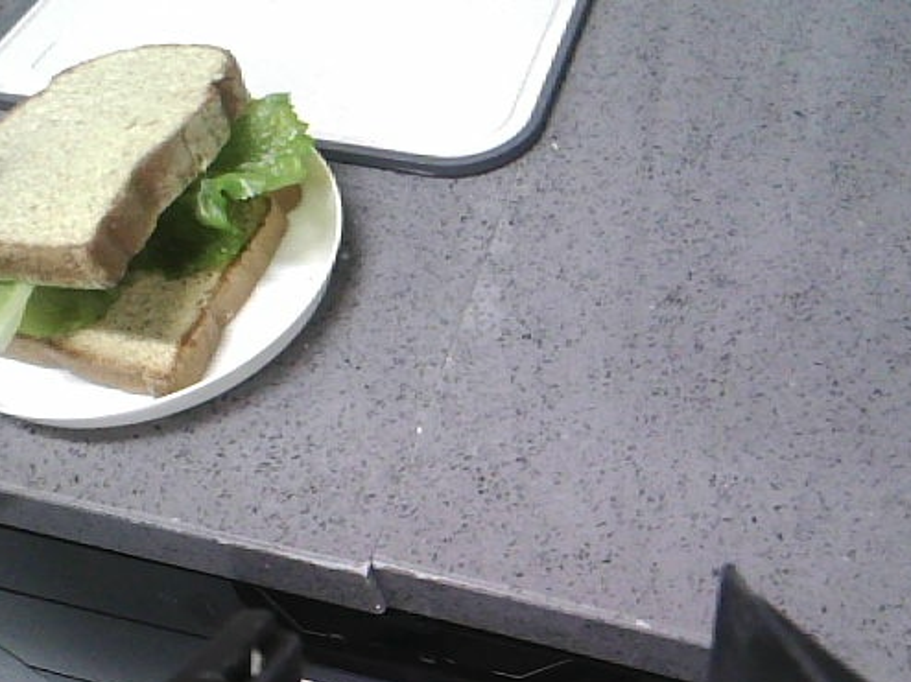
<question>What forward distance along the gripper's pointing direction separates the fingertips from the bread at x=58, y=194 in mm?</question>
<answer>243</answer>
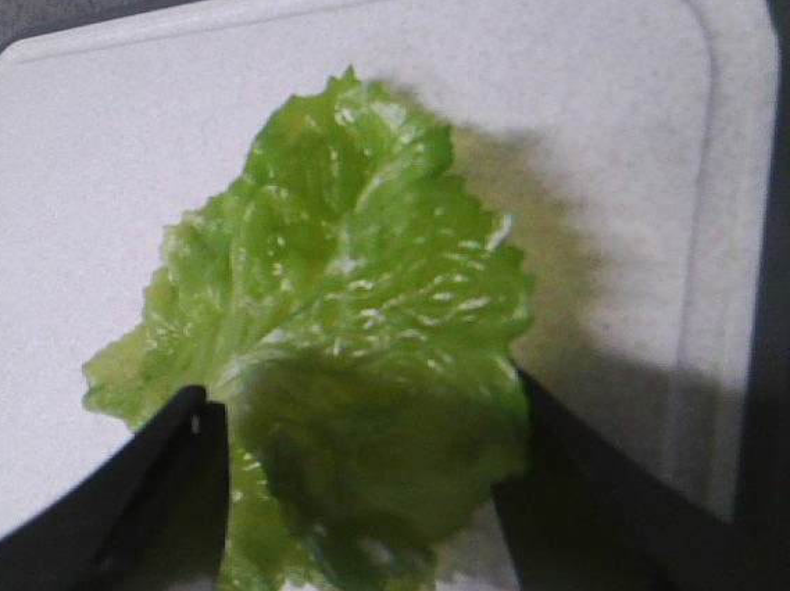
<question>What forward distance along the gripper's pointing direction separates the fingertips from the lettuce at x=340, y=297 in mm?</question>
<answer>18</answer>
